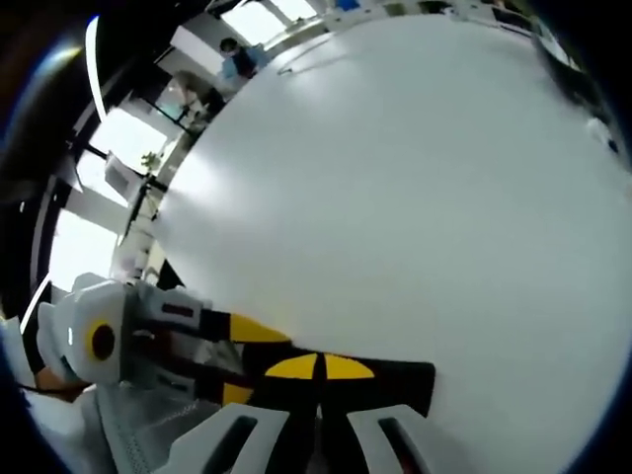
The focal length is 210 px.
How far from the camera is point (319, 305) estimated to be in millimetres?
158

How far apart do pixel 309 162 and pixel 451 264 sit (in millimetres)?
182

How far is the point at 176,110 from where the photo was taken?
1.187 metres

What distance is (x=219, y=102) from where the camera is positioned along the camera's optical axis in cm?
158.9

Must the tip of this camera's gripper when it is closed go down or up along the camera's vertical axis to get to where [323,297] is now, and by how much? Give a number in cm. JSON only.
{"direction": "up", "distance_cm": 2.2}

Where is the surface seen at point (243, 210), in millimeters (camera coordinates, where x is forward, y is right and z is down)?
(260, -98, -58)

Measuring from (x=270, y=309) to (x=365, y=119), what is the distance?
22.9 cm

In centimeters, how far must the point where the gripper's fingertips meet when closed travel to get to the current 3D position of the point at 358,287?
4.1

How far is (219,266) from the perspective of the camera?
0.815ft

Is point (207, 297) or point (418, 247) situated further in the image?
point (207, 297)

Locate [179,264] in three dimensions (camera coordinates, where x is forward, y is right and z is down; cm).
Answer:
(33.0, -25.9, 1.8)

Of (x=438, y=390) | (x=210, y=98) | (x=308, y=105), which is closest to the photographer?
(x=438, y=390)

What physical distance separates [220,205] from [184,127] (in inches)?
69.77

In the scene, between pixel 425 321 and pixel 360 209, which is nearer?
pixel 425 321

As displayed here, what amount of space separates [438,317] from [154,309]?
197 mm

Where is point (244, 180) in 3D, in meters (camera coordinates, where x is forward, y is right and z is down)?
(0.292, -0.112, -0.113)

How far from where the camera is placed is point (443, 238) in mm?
124

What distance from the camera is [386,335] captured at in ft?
0.410

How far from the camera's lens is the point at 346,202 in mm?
177

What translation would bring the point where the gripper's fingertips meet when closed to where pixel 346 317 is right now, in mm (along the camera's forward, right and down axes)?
(16, 9, -10)

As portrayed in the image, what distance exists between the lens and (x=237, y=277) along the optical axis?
0.725 ft

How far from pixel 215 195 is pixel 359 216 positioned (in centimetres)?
28.5

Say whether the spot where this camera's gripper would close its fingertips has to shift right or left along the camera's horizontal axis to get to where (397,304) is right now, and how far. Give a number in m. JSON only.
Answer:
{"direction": "right", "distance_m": 0.042}

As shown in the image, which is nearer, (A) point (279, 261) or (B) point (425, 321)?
(B) point (425, 321)

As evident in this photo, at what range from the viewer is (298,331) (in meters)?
0.160

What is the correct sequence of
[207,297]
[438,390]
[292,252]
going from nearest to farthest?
1. [438,390]
2. [292,252]
3. [207,297]

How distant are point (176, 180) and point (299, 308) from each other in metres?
0.788
